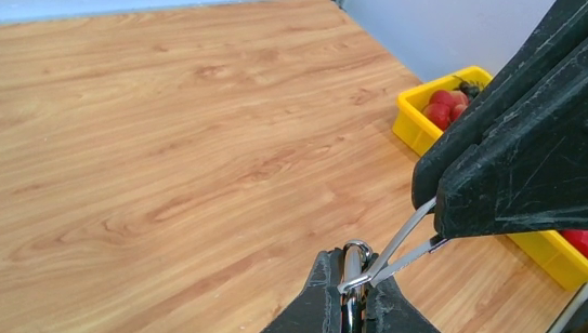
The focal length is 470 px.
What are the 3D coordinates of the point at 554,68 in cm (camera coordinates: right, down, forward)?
(5.5, -2.1, 9.4)

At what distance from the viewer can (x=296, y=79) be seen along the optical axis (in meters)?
0.738

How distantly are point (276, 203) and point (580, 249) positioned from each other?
0.400m

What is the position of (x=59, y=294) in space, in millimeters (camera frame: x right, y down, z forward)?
(-199, 111, 420)

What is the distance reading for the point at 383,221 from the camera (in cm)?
57.8

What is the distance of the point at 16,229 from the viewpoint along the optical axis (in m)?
0.453

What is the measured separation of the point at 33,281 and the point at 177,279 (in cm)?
11.6

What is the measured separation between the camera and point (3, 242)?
442 millimetres

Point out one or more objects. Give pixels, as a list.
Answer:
- keyring (358, 257)

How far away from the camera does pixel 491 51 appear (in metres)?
0.802

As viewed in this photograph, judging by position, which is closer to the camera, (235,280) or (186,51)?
(235,280)

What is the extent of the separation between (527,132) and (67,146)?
0.530 metres

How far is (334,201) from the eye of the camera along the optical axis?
1.895ft

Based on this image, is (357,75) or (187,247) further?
(357,75)

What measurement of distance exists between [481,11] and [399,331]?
0.833 m

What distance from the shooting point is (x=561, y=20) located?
10.1cm

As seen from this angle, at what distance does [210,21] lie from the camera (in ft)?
2.570

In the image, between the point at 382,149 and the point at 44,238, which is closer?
the point at 44,238
